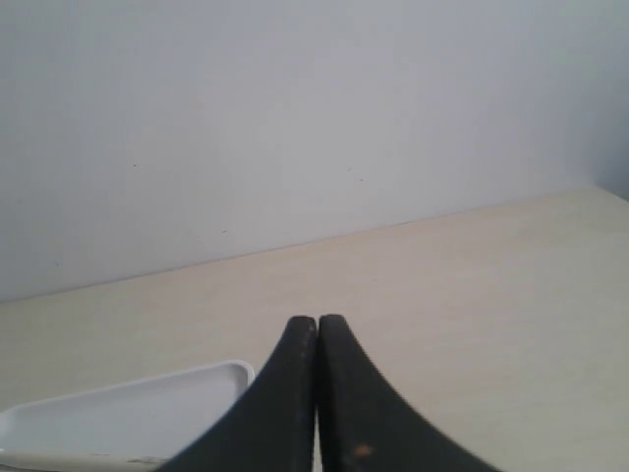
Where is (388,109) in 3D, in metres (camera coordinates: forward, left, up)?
(0.630, -0.098, 0.140)

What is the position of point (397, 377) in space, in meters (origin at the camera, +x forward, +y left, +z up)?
(0.420, -0.073, -0.138)

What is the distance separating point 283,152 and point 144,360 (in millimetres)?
305

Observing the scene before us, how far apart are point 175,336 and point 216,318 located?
0.163ft

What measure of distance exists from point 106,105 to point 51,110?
6.8cm

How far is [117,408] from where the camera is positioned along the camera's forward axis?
452 millimetres

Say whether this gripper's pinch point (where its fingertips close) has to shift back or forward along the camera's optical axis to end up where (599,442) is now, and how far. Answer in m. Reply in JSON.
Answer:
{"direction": "forward", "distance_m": 0.210}

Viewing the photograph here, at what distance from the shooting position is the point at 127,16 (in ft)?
1.855

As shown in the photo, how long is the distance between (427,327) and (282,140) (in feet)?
1.008

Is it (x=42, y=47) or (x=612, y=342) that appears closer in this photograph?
(x=612, y=342)

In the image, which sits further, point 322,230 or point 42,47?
point 322,230

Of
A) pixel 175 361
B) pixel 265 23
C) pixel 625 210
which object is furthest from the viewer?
pixel 625 210

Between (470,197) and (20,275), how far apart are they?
656 millimetres

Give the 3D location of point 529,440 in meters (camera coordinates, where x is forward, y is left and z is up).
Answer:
(0.342, -0.151, -0.155)

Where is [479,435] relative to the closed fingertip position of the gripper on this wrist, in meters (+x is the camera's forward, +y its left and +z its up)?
(0.234, -0.119, -0.123)

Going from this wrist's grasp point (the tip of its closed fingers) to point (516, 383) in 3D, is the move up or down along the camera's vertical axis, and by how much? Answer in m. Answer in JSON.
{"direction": "down", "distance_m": 0.099}

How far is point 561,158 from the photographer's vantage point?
674 millimetres

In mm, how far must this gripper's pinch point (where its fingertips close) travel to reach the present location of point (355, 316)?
402

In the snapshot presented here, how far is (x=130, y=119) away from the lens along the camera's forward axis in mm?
620

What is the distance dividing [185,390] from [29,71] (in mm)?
424

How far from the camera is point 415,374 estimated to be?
42.1 cm

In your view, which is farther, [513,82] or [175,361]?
[513,82]

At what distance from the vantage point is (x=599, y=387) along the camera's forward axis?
1.219 feet

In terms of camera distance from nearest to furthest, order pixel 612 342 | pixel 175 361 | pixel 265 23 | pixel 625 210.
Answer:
1. pixel 612 342
2. pixel 175 361
3. pixel 265 23
4. pixel 625 210

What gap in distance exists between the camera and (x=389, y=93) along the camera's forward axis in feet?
2.037

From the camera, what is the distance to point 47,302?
2.265 feet

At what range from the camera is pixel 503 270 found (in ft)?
1.781
